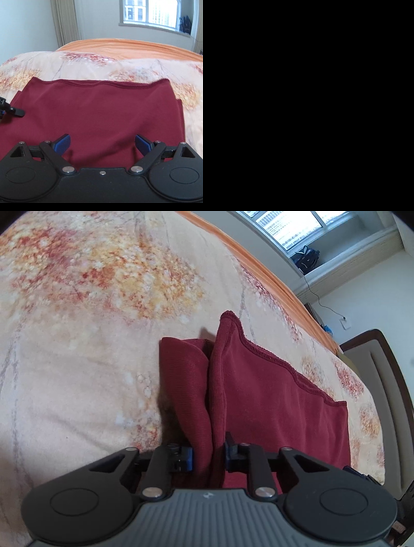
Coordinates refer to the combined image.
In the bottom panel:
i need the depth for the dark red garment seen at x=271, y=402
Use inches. 7.9
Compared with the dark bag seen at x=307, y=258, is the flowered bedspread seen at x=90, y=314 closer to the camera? yes
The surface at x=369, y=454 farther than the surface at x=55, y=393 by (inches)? 22.0
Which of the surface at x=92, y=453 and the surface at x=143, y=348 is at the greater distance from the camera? surface at x=143, y=348
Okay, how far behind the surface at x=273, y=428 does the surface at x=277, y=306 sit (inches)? 5.3
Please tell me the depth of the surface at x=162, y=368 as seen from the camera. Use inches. 5.6
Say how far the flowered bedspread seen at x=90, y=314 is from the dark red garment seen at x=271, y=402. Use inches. 7.4
